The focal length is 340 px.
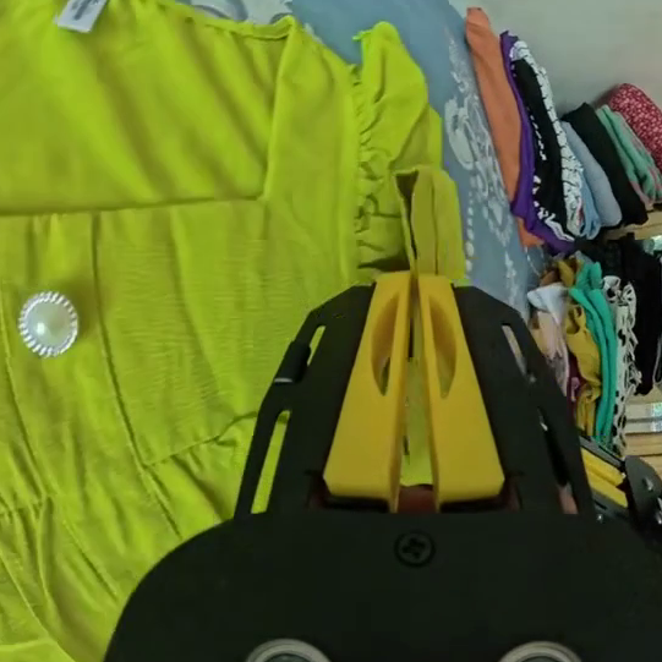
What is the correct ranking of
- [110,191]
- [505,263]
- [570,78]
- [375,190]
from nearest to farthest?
[110,191] → [375,190] → [505,263] → [570,78]

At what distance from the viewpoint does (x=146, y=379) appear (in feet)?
0.461

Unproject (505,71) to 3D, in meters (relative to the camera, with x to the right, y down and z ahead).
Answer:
(0.320, -0.511, 0.488)

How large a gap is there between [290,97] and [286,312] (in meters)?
0.146

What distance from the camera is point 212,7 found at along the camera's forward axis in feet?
0.517

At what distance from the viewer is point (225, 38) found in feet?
0.530

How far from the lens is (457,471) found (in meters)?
0.064

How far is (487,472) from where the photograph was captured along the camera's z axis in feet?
0.204

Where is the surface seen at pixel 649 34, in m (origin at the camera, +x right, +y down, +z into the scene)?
(0.840, -0.829, 0.430)

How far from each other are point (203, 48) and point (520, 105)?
612 millimetres

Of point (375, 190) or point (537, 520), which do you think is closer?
point (537, 520)

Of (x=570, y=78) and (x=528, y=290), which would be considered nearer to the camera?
(x=528, y=290)

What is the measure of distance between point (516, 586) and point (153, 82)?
8.81 inches

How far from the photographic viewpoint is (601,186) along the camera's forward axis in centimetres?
77.1

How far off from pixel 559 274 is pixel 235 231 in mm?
765

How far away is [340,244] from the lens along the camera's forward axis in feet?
0.759

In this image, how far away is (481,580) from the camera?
0.044m

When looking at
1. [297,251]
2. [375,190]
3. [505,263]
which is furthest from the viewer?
[505,263]

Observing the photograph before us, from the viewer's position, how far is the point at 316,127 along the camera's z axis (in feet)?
0.716

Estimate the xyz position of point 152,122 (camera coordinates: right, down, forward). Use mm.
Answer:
(-92, -95, 139)

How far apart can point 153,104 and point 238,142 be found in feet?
0.174

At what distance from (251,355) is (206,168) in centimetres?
9.8

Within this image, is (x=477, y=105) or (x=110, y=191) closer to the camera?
(x=110, y=191)
